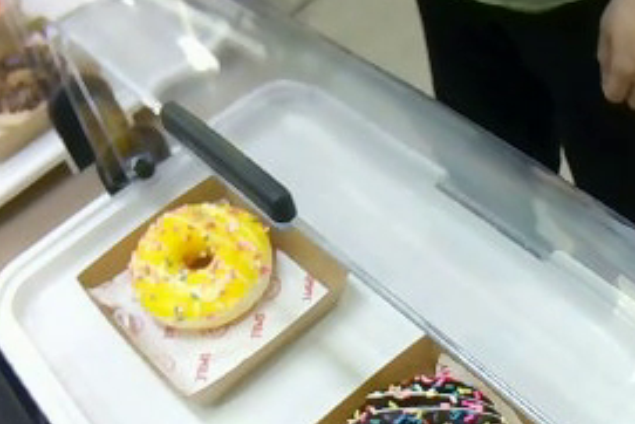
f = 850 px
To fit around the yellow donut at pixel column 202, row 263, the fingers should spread 93 millimeters.
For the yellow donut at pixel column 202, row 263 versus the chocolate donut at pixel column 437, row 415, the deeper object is the yellow donut.
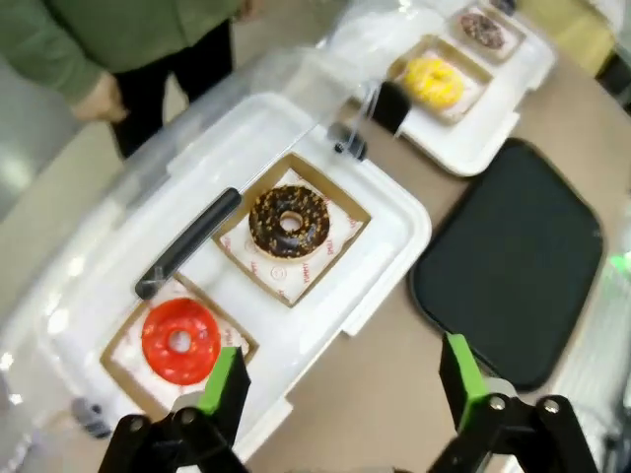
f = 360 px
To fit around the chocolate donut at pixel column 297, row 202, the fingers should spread 90 millimeters.
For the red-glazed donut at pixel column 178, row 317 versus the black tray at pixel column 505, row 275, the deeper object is the black tray.
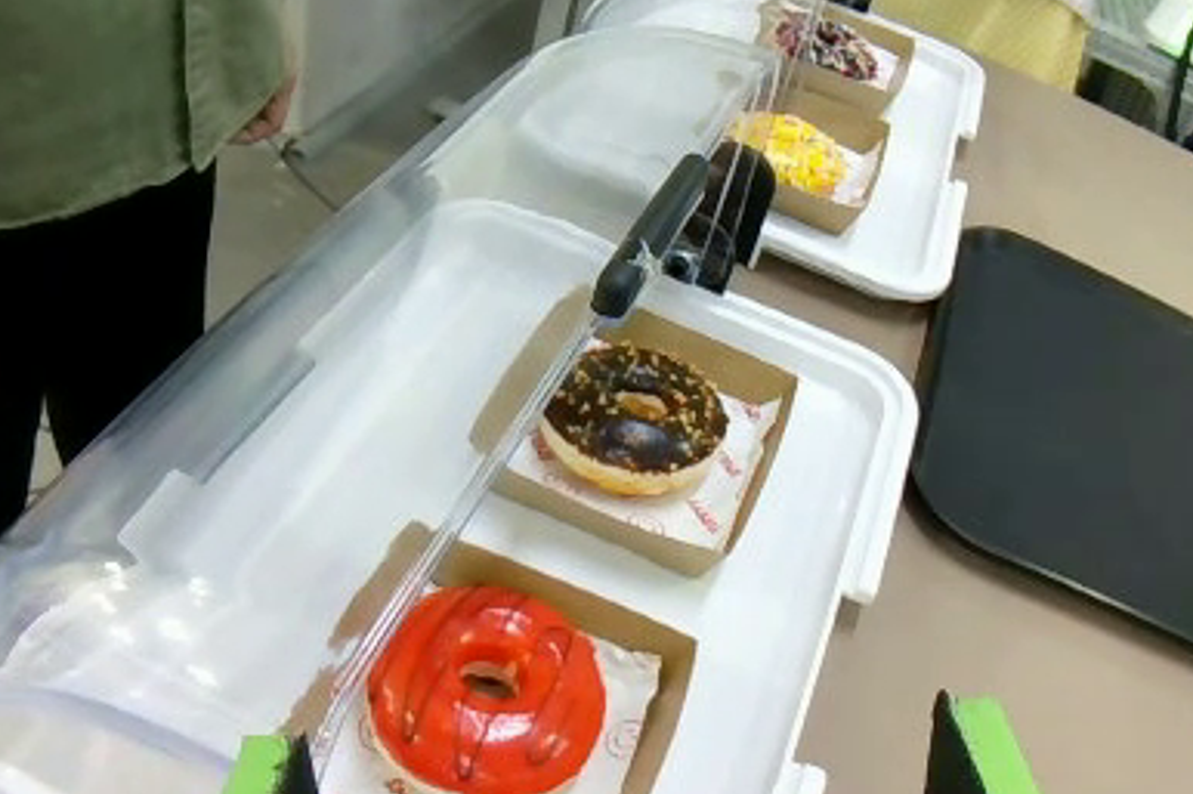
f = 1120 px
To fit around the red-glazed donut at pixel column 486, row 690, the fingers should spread 88 millimeters.
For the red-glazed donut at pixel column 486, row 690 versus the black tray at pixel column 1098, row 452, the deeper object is the black tray.
